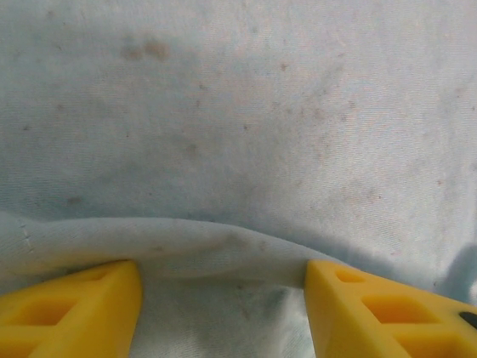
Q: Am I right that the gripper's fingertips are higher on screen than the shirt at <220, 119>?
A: no
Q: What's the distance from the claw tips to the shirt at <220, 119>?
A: around 5 cm
